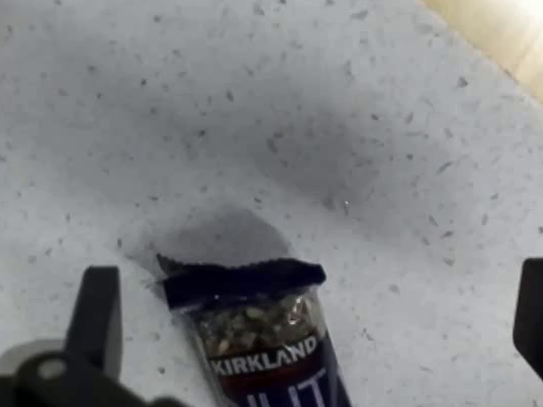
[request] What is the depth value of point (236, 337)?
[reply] 20.0 centimeters
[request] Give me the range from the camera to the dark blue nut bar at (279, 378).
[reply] 20.0 centimeters
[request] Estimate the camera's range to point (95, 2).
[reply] 18.5 centimeters
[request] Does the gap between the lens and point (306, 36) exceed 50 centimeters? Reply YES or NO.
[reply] NO
